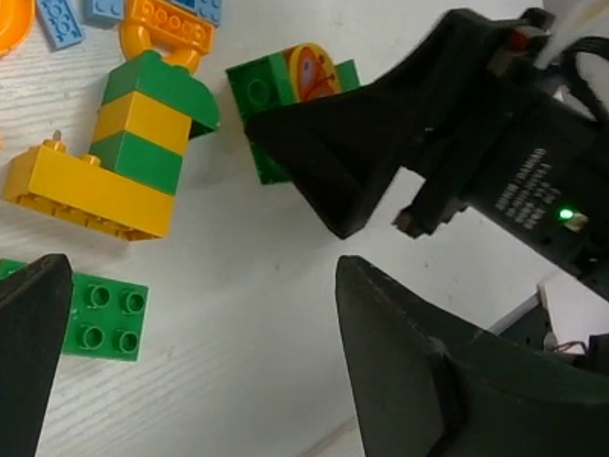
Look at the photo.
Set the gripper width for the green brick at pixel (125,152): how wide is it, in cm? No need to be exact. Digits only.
2
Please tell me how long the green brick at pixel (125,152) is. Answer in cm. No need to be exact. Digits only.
4
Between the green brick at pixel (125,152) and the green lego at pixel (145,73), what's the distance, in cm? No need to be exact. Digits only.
4
